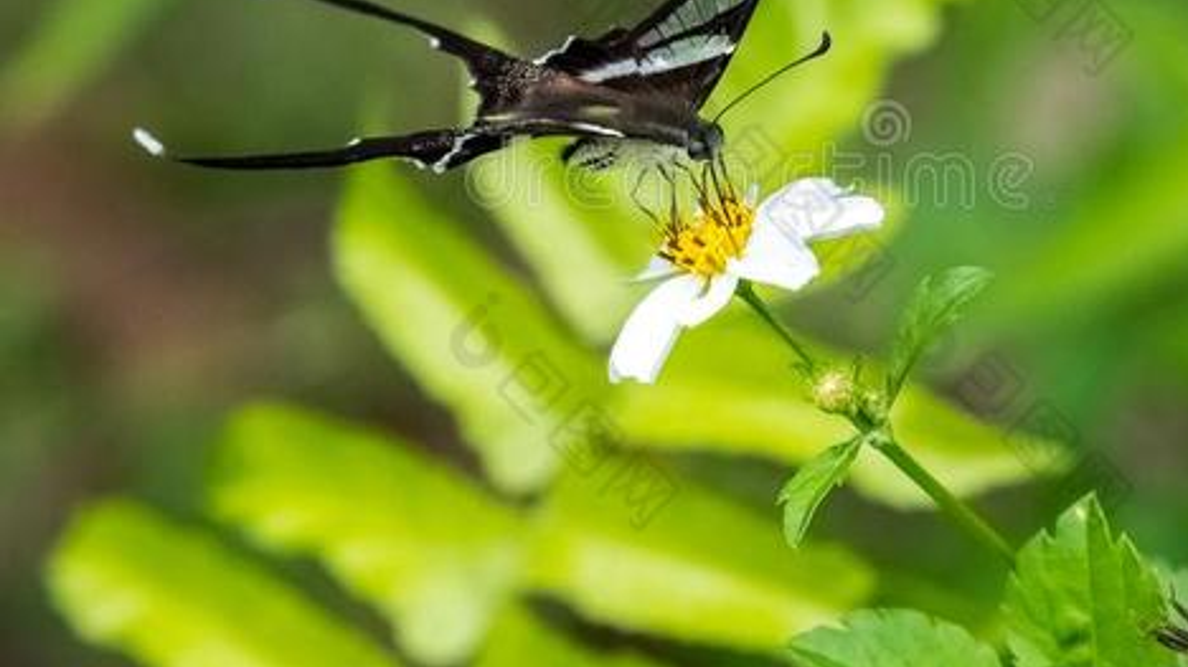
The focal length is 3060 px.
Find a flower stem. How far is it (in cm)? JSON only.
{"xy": [894, 447], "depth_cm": 26.1}
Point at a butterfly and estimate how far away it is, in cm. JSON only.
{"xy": [572, 79], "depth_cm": 26.8}
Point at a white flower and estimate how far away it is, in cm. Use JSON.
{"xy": [732, 262], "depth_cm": 27.4}
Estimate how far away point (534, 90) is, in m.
0.27
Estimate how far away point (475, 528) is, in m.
0.39
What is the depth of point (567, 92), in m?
0.27
